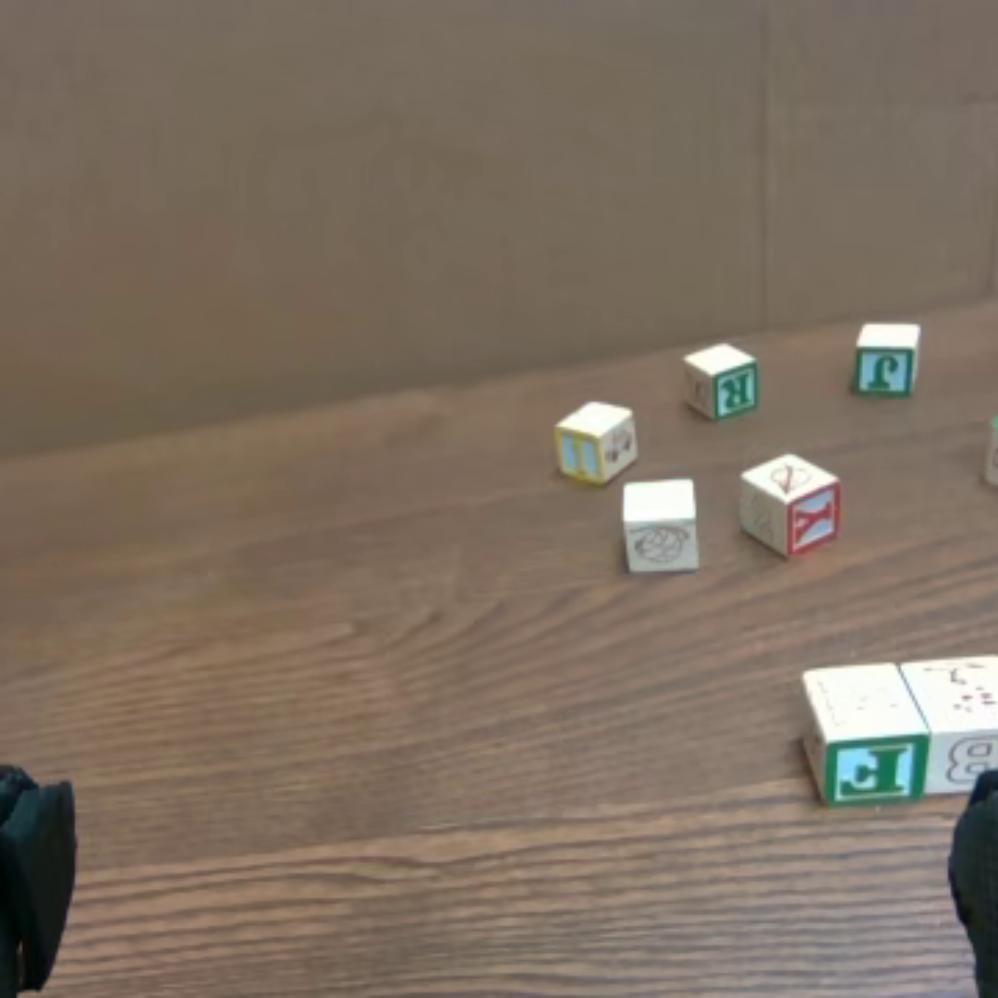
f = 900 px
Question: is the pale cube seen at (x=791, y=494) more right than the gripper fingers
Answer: Yes.

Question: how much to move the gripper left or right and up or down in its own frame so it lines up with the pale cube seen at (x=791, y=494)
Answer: The gripper should go 132 millimeters to the right and 92 millimeters down.

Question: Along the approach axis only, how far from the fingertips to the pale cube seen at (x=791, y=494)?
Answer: 270 millimeters in the pointing direction.

